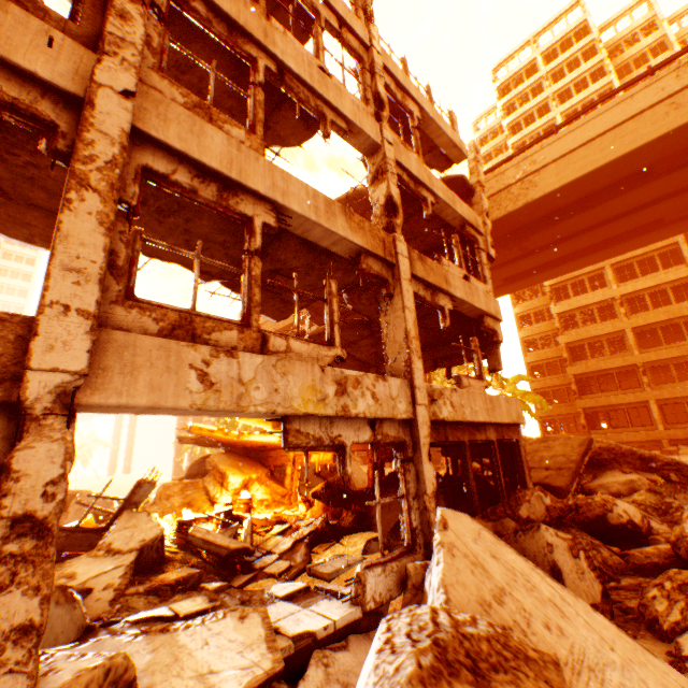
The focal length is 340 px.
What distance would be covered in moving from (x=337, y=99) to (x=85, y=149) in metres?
5.29

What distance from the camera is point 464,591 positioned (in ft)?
11.0

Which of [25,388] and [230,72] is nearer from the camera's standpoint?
[25,388]

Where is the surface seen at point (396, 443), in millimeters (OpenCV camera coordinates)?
(851, 1624, 5617)

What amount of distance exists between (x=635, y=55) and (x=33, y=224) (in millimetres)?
55418

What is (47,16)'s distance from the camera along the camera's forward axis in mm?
3521

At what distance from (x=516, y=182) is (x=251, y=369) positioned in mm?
21524

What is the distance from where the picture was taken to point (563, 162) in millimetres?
18188

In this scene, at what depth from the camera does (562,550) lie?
4.57m

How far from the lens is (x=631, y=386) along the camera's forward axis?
39.7 m

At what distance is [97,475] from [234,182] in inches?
3112

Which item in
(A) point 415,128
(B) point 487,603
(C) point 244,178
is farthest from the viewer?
(A) point 415,128

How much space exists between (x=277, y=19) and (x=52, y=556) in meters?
10.8

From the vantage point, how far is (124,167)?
346 cm

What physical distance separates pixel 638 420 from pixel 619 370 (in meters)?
15.3

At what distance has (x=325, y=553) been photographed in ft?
24.7

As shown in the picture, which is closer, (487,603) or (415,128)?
(487,603)

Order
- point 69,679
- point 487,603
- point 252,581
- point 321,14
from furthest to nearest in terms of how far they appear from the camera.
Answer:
point 321,14
point 252,581
point 487,603
point 69,679

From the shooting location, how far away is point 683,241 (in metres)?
27.3

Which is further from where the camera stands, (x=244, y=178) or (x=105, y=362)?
(x=244, y=178)

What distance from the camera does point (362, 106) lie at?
7805 millimetres

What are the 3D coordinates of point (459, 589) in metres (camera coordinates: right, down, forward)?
(1.13, 2.40, 3.37)

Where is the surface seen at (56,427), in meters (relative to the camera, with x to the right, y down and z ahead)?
(-2.19, 0.64, 2.62)
